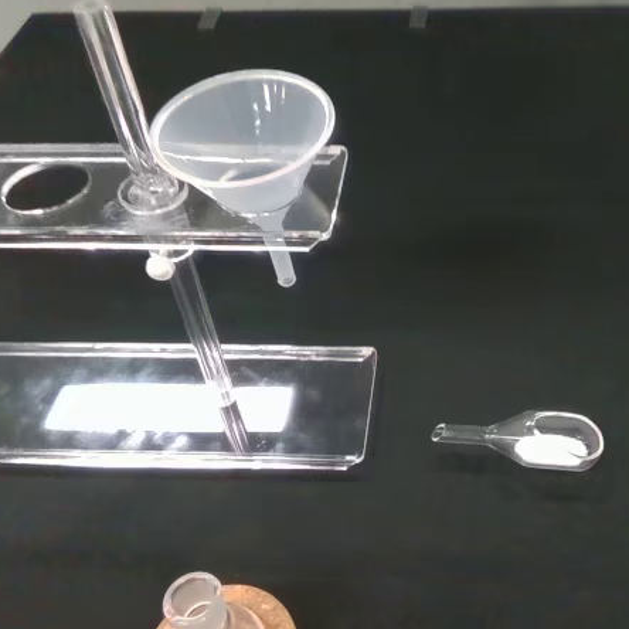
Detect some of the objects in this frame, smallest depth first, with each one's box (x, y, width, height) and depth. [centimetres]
1. clear plastic funnel: [150, 69, 184, 146]; 47.1 cm
2. clear glass scoop: [431, 411, 173, 61]; 54.4 cm

